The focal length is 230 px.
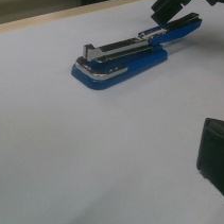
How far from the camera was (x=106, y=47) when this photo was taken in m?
0.277

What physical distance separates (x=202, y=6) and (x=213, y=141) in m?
0.526

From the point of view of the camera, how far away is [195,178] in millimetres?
190

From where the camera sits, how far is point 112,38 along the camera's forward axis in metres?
0.379

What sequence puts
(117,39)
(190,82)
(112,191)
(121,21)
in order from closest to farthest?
(112,191) < (190,82) < (117,39) < (121,21)

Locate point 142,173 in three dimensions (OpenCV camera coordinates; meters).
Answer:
(0.023, 0.048, 0.186)

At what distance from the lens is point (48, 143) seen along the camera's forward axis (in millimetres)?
196

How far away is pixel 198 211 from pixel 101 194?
0.067 metres

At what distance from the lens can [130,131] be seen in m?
0.220

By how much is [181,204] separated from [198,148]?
0.061 metres

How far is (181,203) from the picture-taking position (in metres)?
0.171

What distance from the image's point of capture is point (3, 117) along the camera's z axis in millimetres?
214

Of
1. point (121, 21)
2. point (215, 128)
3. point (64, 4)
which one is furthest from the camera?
point (64, 4)

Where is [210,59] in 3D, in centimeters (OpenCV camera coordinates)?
(13.4, -7.2, 34.9)

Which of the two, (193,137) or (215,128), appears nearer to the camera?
(215,128)

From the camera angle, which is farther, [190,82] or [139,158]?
[190,82]

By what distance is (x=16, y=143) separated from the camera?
0.191m

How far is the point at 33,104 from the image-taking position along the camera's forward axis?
23.3 centimetres

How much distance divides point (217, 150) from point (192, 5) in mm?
528

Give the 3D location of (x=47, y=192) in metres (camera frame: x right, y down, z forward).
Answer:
(-0.047, 0.059, 0.161)

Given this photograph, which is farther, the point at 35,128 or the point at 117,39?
the point at 117,39

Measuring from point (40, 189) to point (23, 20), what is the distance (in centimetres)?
42.8

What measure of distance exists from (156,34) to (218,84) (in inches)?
3.89
